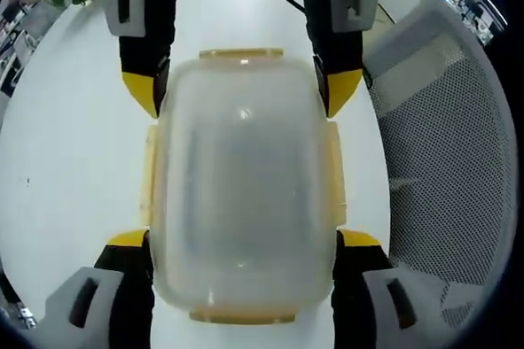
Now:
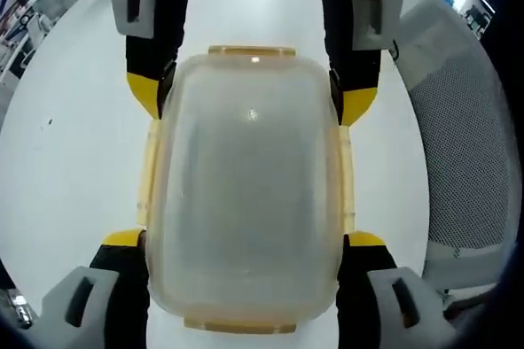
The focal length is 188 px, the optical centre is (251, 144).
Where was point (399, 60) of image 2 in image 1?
[374, 89]
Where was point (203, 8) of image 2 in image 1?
hidden
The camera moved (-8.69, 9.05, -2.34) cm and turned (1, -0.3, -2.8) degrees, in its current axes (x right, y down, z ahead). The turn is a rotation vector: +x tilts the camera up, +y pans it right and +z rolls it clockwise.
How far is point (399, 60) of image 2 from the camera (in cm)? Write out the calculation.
Same point in image 1: (374, 89)
Lens distortion: too large to triangulate
Depth by eye ≈ 24.0 cm
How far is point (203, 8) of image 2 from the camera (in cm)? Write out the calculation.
Same point in image 1: hidden, so can't triangulate
Depth by eye ≈ 25.3 cm
